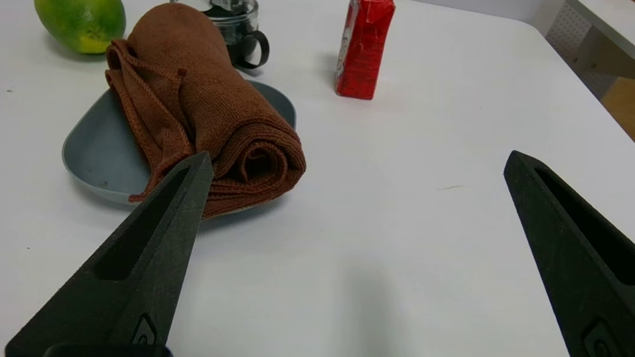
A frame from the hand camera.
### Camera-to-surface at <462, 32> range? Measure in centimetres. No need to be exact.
Around 52cm.

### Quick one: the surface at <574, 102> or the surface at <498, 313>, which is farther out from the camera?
The surface at <574, 102>, by depth.

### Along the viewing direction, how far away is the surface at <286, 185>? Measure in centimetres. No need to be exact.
Its depth is about 22cm.

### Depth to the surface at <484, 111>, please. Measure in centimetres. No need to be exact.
37cm, roughly.

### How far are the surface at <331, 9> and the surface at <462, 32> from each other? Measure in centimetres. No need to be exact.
The distance is about 18cm.

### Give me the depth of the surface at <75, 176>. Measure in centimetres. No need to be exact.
It's roughly 21cm from the lens.

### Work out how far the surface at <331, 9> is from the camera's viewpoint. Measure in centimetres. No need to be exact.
51cm.

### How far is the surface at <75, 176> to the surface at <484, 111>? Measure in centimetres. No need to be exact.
My estimate is 34cm.

